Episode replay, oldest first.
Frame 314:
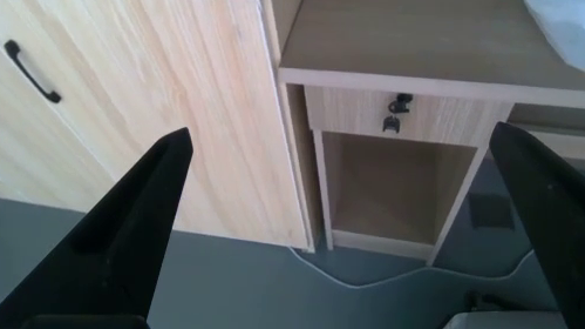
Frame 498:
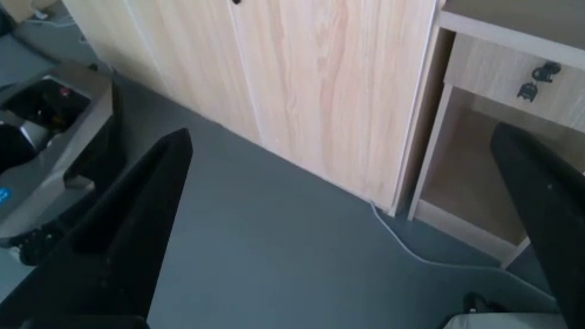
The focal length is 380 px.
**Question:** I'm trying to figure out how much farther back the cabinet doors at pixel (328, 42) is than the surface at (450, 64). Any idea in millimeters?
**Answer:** 86 millimetres.

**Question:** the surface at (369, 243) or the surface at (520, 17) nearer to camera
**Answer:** The surface at (520, 17).

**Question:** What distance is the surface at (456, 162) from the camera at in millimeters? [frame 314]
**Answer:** 682 millimetres.

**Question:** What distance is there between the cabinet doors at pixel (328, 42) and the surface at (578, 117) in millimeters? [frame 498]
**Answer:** 382 millimetres.

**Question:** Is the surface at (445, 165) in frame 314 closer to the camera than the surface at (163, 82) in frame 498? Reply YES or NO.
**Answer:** YES.

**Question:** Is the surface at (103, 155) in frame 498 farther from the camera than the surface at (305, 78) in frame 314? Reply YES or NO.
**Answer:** YES.

